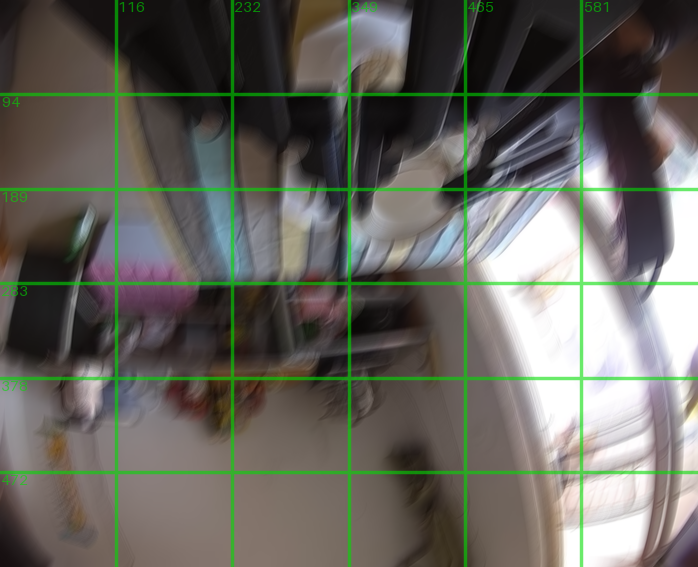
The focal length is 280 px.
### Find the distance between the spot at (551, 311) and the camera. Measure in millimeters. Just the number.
2730

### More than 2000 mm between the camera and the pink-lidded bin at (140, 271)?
Nope

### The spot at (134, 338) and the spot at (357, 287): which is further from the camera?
spot at (357, 287)

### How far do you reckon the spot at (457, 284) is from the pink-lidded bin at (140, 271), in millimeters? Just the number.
1403

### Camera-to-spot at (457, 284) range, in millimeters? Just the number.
1248

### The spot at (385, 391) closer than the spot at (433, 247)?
Nope

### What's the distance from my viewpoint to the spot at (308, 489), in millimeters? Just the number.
1143

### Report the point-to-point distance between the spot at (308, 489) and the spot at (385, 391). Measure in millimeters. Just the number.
742

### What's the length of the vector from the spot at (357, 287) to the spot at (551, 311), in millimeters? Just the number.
2694

